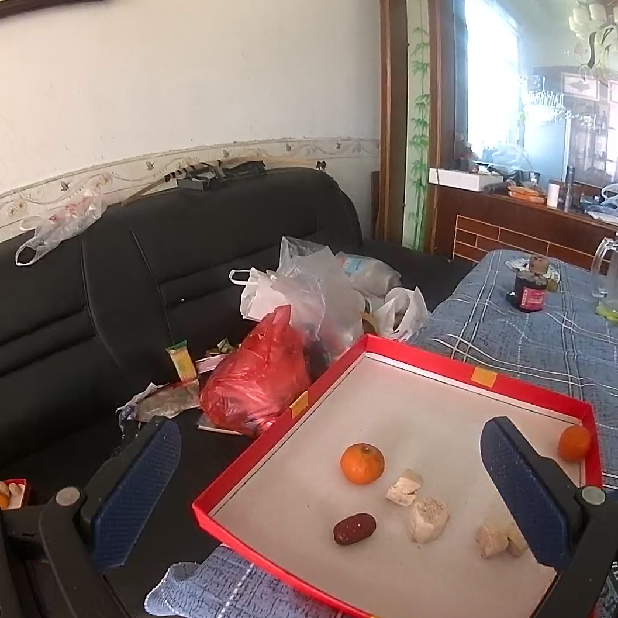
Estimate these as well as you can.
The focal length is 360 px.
Camera-wise, the brown nut at (352, 528) or the small orange fruit at (362, 460), which is closer?
=> Looking at the brown nut at (352, 528) and the small orange fruit at (362, 460), what sits nearer the lens is the brown nut.
Tell me how wide the small orange fruit at (362, 460) is. In inches, please.
=> The span of the small orange fruit at (362, 460) from edge to edge is 1.2 inches.
